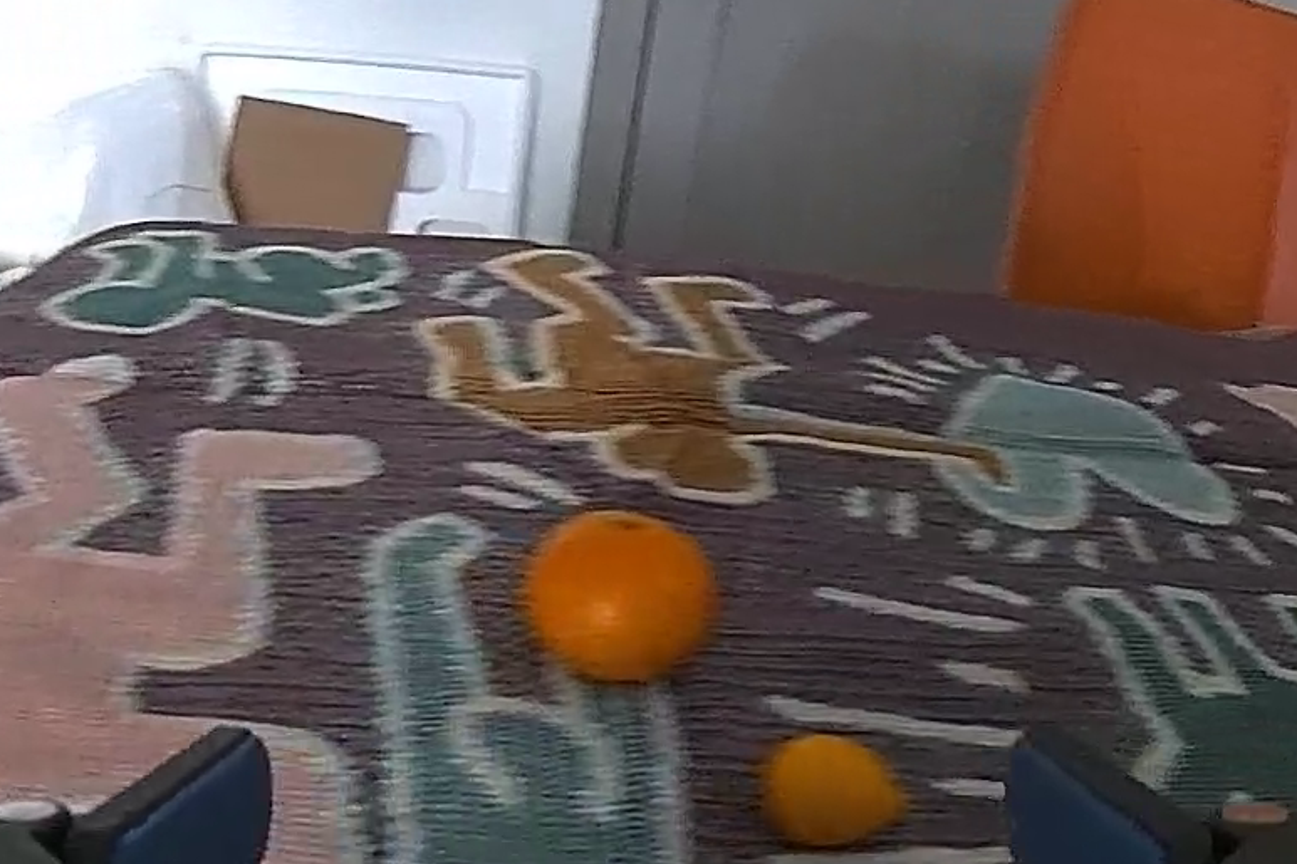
- How much jaw opening does the large orange at 618,594 require? Measure in centimetres.
- around 4.4 cm
- How far would I have to move to get from the large orange at 618,594 to the patterned blanket at 188,480 in a straight line? Measure in centimetres.
- around 13.4 cm
- From the camera's point of view, is the large orange at 618,594 or the patterned blanket at 188,480 farther away?
- the patterned blanket
